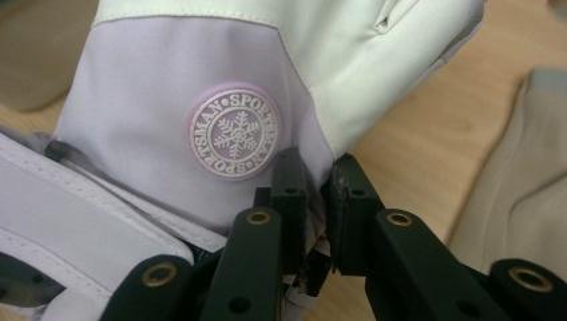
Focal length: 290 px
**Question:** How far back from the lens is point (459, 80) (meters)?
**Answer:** 0.216

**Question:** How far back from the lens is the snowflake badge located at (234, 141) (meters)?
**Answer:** 0.086

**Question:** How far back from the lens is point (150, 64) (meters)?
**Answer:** 0.078

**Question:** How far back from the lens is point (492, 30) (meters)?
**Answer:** 0.237

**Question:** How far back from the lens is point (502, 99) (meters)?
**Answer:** 0.206

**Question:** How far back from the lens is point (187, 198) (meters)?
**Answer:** 0.088

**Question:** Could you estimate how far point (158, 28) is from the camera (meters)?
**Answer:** 0.076

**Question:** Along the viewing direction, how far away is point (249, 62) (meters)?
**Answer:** 0.081

